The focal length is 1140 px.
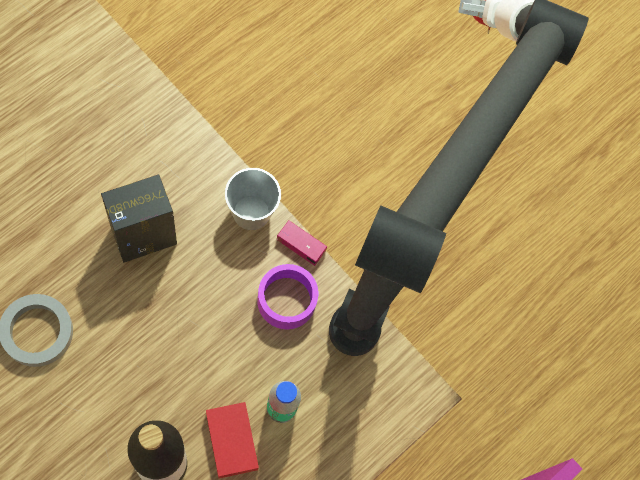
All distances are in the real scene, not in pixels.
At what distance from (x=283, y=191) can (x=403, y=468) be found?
2.370 ft

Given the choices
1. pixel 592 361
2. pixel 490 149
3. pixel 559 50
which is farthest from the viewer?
pixel 592 361

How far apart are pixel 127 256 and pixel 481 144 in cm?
79.4

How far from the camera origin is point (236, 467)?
5.574ft

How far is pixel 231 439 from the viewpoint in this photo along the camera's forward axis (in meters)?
1.711

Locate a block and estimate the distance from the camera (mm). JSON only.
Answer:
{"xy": [232, 440], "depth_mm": 1711}

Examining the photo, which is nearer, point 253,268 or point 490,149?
point 490,149

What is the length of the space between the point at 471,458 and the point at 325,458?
951mm

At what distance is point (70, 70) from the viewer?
1907mm

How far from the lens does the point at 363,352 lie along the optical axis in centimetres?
177.8

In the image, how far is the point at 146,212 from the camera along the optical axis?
5.481 ft

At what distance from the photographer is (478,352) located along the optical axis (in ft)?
8.844

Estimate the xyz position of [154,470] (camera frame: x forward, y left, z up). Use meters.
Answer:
(1.523, 0.222, -0.309)

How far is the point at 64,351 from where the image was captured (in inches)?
69.11

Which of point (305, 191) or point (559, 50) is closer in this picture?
point (559, 50)

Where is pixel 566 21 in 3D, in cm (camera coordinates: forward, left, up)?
(133.8, -29.0, 25.7)

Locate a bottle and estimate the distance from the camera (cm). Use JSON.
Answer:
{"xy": [157, 451], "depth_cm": 147.5}

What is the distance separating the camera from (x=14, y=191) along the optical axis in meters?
1.835

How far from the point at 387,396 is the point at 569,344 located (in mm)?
1058
